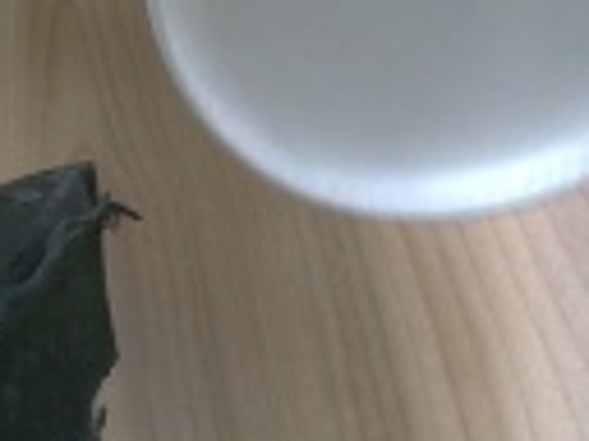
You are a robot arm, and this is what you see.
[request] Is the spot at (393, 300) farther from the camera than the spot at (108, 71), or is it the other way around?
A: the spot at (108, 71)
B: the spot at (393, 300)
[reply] A
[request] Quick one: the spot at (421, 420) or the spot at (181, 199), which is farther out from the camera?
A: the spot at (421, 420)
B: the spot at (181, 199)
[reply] B
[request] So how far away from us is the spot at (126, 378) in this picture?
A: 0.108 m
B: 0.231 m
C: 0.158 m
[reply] B
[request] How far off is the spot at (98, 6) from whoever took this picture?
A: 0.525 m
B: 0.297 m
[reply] B
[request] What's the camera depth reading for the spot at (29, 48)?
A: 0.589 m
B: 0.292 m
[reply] B
